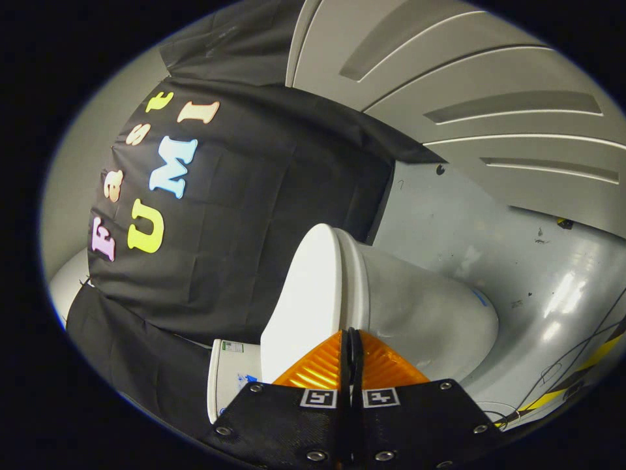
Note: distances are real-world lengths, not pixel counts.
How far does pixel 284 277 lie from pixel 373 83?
99.7cm

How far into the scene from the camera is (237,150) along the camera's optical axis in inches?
38.68

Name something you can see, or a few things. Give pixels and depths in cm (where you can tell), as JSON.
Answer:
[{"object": "bowl", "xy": [427, 313]}, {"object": "tank", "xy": [228, 379], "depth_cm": 34.9}]

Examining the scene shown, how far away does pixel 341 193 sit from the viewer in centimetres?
103.5

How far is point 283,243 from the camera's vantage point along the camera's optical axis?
3.394ft

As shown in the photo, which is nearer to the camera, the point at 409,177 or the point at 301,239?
the point at 409,177

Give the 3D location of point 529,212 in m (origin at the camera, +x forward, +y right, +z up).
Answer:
(0.297, 0.487, 0.070)

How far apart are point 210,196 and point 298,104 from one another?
68.6 centimetres

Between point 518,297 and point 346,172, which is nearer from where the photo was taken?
point 518,297

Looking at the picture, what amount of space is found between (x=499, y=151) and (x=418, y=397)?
0.951 ft

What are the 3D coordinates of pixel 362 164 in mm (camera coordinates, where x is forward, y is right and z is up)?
(1033, 241, 424)

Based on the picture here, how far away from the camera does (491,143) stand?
161 millimetres

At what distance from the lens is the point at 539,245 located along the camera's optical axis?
261 mm

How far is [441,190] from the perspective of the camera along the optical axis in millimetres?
624

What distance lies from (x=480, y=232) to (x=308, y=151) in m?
0.88

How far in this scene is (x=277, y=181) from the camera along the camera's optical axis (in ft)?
3.31

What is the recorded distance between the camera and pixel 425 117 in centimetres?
19.5

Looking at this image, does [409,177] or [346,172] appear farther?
[346,172]
